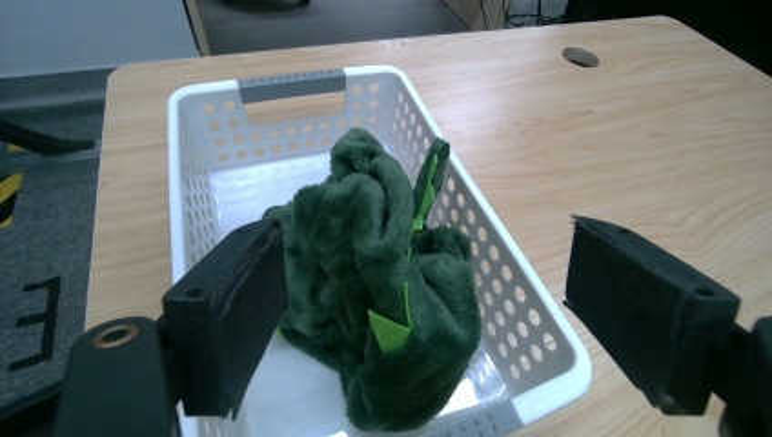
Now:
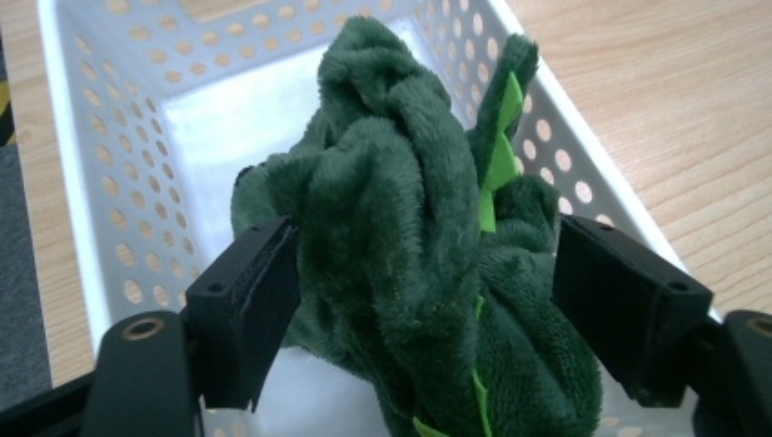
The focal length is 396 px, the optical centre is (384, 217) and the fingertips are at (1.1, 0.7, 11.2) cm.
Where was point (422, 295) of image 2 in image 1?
[379, 242]
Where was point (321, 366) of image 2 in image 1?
[299, 356]
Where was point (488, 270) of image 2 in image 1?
[421, 263]
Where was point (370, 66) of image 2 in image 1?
[361, 149]
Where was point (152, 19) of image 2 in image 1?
[225, 119]
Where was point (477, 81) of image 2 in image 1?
[419, 163]
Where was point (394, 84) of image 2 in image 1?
[373, 159]
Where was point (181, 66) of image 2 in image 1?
[231, 151]
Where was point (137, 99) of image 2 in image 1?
[199, 165]
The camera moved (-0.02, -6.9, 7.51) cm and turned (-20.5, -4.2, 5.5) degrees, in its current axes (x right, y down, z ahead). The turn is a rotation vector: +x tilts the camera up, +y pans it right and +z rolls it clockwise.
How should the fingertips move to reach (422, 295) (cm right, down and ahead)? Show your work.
Match in image 1: (379, 242)
Lens distortion: small
With the camera's turn undone = (379, 242) rotated by (20.5, 4.2, -5.5) degrees = (404, 96)
Shift in y = 96 - 295 = -199 px
Pixels from centre = 96 - 217 = -121 px
Depth = (focal length * move down - pixels from centre * move ahead) / shift = (396 * (-6.9) - (-121) * 7.51) / (-199) = (-2732.4 - (-908.71)) / (-199) = -1823.69 / (-199) = 9.2 cm
Right of the camera = (x - centre x) * depth / focal length = (422 - 384) * 9.2 / 396 = 0.9 cm
Down from the camera = (y - centre y) * depth / focal length = (295 - 217) * 9.2 / 396 = 1.8 cm
From the fingertips = (right, down, depth) - fingertips = (0.9, 1.8, 9.2) - (1.1, 0.7, 11.2) = (-0.2, 1.1, -2.0) cm
Would the fingertips close on that exact spot? yes
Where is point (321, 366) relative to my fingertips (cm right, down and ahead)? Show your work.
Match in image 1: (299, 356)
Lens distortion: small
With the camera's turn undone = (299, 356) rotated by (20.5, 4.2, -5.5) degrees = (339, 214)
Shift in y = 214 - 366 = -152 px
Pixels from centre = 214 - 217 = -3 px
Depth = (focal length * move down - pixels from centre * move ahead) / shift = (396 * (-6.9) - (-3) * 7.51) / (-152) = (-2732.4 - (-22.53)) / (-152) = -2709.87 / (-152) = 17.8 cm
Right of the camera = (x - centre x) * depth / focal length = (321 - 384) * 17.8 / 396 = -2.8 cm
Down from the camera = (y - centre y) * depth / focal length = (366 - 217) * 17.8 / 396 = 6.7 cm
From the fingertips = (right, down, depth) - fingertips = (-2.8, 6.7, 17.8) - (1.1, 0.7, 11.2) = (-3.9, 6.0, 6.6) cm
Would the fingertips close on that exact spot? no
